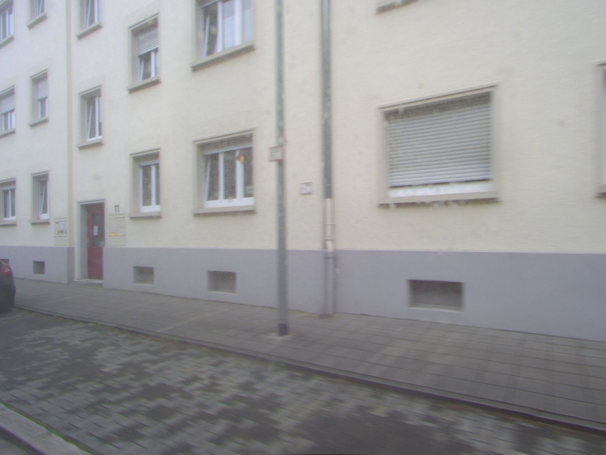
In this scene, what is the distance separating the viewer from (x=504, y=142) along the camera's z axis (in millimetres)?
5029

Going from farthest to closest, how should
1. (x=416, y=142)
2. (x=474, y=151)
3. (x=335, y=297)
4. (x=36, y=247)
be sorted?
1. (x=36, y=247)
2. (x=335, y=297)
3. (x=416, y=142)
4. (x=474, y=151)

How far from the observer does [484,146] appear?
5.30 metres

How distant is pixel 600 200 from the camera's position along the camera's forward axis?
4.41 m

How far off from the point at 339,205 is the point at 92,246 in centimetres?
840

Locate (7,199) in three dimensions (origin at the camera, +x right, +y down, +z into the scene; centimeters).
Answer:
(-1103, -100, 1465)

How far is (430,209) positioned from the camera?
560cm

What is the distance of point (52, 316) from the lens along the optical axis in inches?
294

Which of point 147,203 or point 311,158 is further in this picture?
point 147,203

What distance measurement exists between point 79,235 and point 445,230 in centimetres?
1054

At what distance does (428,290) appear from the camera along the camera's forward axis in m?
5.75

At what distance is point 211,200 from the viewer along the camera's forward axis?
28.2 feet

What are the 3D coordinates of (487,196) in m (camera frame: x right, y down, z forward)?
(2.59, -0.41, 5.07)

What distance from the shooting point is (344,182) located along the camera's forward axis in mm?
6453

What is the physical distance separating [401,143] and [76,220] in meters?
10.0

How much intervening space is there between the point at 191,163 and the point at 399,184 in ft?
15.6

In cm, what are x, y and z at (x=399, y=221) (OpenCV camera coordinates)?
(155, -9, 589)

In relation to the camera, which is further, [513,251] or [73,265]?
[73,265]

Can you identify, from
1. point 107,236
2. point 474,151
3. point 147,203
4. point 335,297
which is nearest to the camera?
point 474,151

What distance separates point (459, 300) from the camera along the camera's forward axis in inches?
216

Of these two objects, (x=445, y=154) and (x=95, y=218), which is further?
(x=95, y=218)

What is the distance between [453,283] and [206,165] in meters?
5.84

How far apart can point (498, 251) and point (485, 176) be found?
3.49ft
